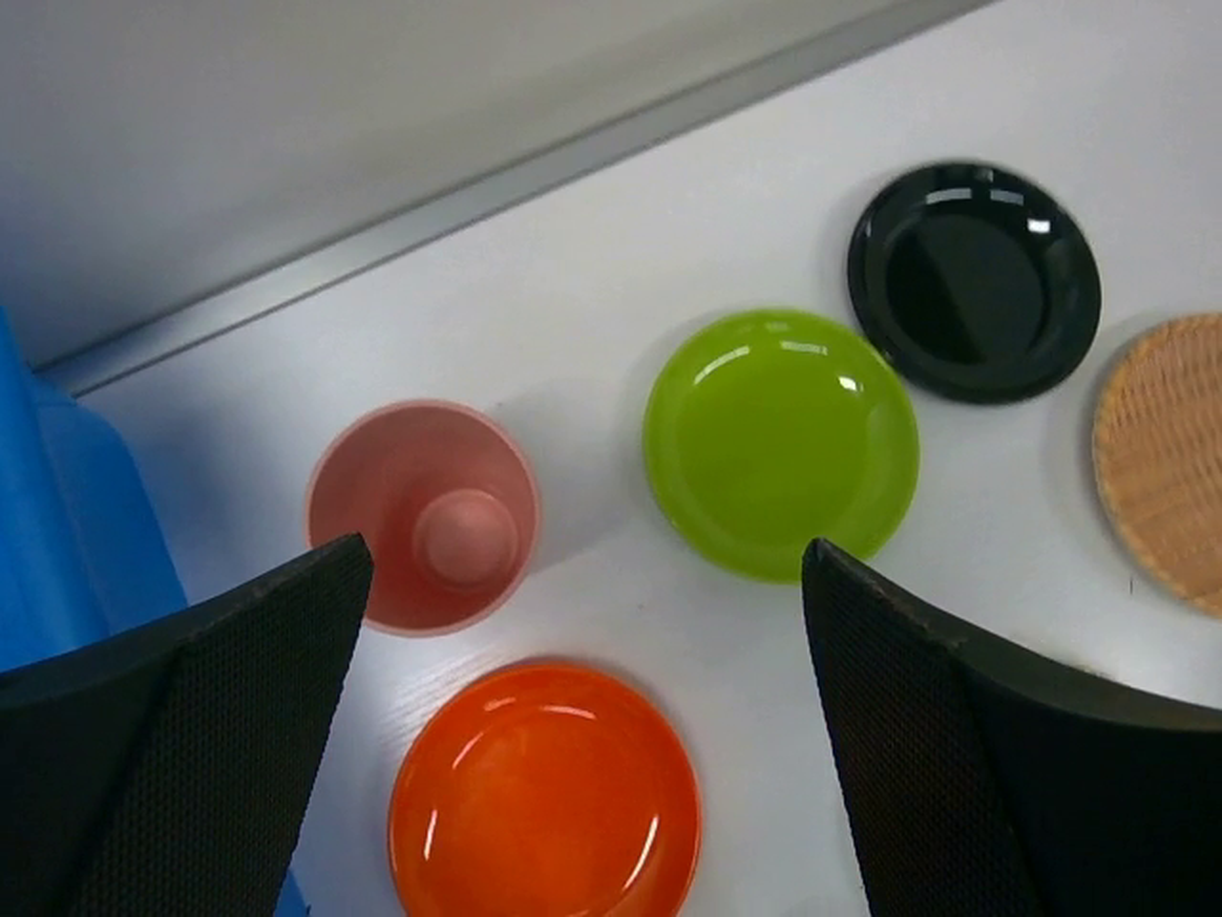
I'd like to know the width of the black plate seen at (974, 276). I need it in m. 0.148 metres
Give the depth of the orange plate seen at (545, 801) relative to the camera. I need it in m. 0.371 metres
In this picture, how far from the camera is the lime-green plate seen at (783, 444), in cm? 41.2 centimetres
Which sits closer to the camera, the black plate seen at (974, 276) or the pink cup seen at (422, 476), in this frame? the pink cup
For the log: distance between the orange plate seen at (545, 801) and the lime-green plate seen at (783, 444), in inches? 8.8 inches
